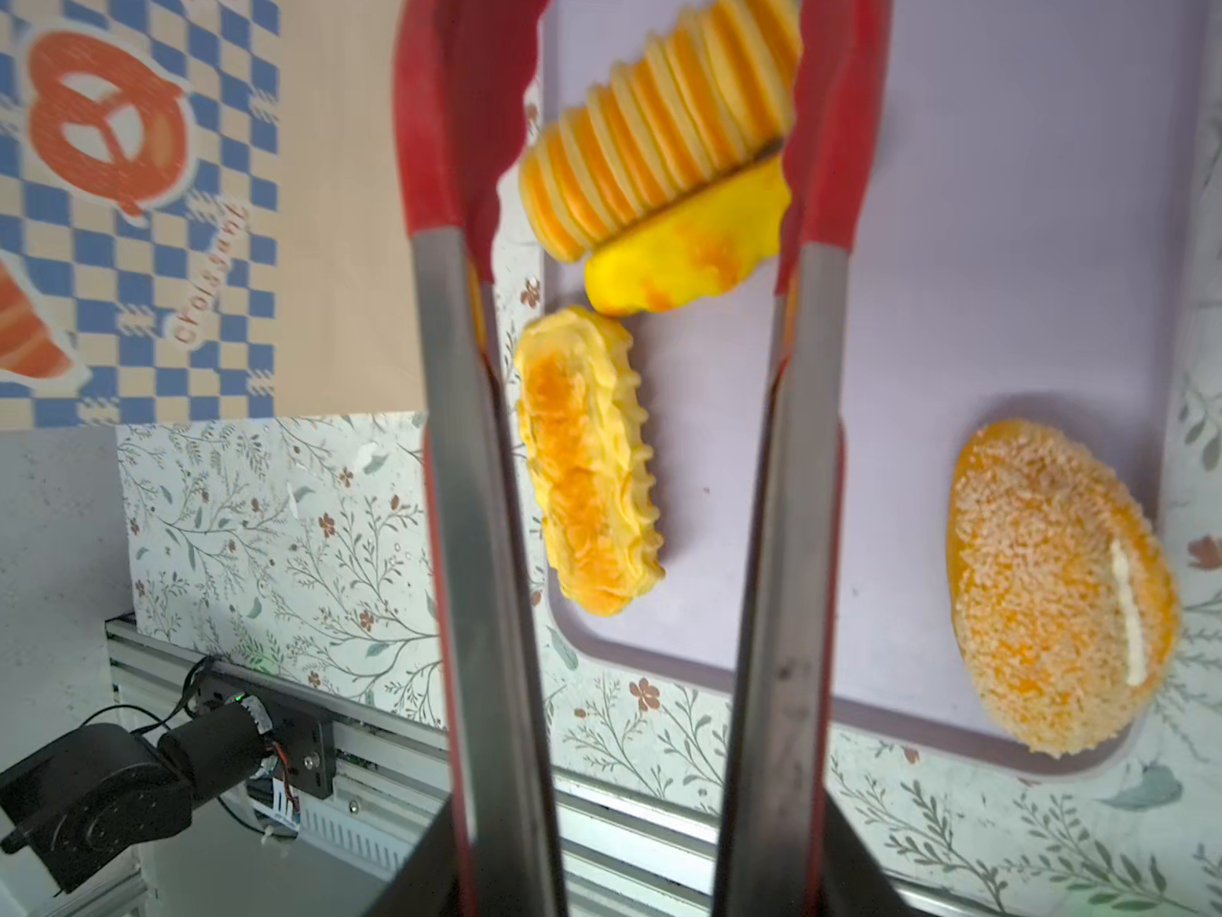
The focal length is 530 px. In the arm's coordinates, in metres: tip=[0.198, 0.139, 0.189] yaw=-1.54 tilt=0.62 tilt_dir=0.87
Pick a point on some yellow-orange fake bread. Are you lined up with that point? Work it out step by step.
Yellow-orange fake bread: at (1062, 586)
Going straight down, the gripper lands at: (811, 537)
Offset right in the picture ≈ 0.085 m
Offset up in the picture ≈ 0.004 m
Picture right, in the arm's axes = (cos(yaw), sin(yaw)) = (cos(-1.54), sin(-1.54)) = (0.031, -1.000)
Picture up, in the arm's axes = (-sin(yaw), cos(yaw)) = (1.000, 0.031)
Move = offset right × picture right + offset up × picture up = 0.085 × (0.031, -1.000) + 0.004 × (1.000, 0.031) = (0.007, -0.085) m
Goal = tip + move = (0.198, 0.139) + (0.007, -0.085) = (0.205, 0.054) m
Length of the move = √(0.007² + (-0.085)²) = 0.085 m
Lined up (within 0.02 m)? 0.085 ≥ 0.02, so no
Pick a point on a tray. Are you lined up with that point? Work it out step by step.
Tray: at (1020, 239)
Going straight down, the gripper lands at: (811, 537)
Offset right in the picture ≈ 0.077 m
Offset up in the picture ≈ 0.119 m
Picture right, in the arm's axes = (cos(yaw), sin(yaw)) = (cos(-1.54), sin(-1.54)) = (0.031, -1.000)
Picture up, in the arm's axes = (-sin(yaw), cos(yaw)) = (1.000, 0.031)
Move = offset right × picture right + offset up × picture up = 0.077 × (0.031, -1.000) + 0.119 × (1.000, 0.031) = (0.121, -0.073) m
Goal = tip + move = (0.198, 0.139) + (0.121, -0.073) = (0.319, 0.066) m
Length of the move = √(0.121² + (-0.073)²) = 0.141 m
Lined up (within 0.02 m)? 0.141 ≥ 0.02, so no
